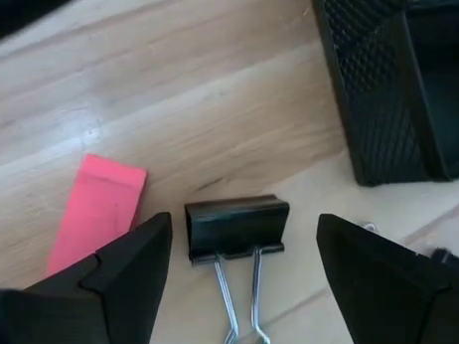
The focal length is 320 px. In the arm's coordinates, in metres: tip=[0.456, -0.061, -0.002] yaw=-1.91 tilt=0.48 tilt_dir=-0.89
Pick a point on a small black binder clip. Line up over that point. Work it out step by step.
Small black binder clip: pixel (235, 223)
Where the gripper would land: (246, 230)
Gap right in the picture: about -0.005 m
Gap up in the picture: about 0.003 m
Picture right, in the arm's axes = (cos(yaw), sin(yaw)) = (cos(-1.91), sin(-1.91)) = (-0.333, -0.943)
Picture up, in the arm's axes = (-sin(yaw), cos(yaw)) = (0.943, -0.333)
Move = gap right * picture right + gap up * picture up = -0.005 * (-0.333, -0.943) + 0.003 * (0.943, -0.333) = (0.004, 0.004) m
Target = tip + move = (0.456, -0.061) + (0.004, 0.004) = (0.460, -0.057) m
Length of the move = sqrt(0.004^2 + 0.004^2) = 0.006 m
Lined up already (within 0.02 m)? 0.006 < 0.02, so yes
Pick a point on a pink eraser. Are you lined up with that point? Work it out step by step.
Pink eraser: pixel (100, 211)
Where the gripper would land: (246, 230)
Gap right in the picture: about -0.047 m
Gap up in the picture: about 0.008 m
Picture right, in the arm's axes = (cos(yaw), sin(yaw)) = (cos(-1.91), sin(-1.91)) = (-0.333, -0.943)
Picture up, in the arm's axes = (-sin(yaw), cos(yaw)) = (0.943, -0.333)
Move = gap right * picture right + gap up * picture up = -0.047 * (-0.333, -0.943) + 0.008 * (0.943, -0.333) = (0.023, 0.042) m
Target = tip + move = (0.456, -0.061) + (0.023, 0.042) = (0.479, -0.019) m
Length of the move = sqrt(0.023^2 + 0.042^2) = 0.048 m
Lined up (within 0.02 m)? 0.048 >= 0.02, so no
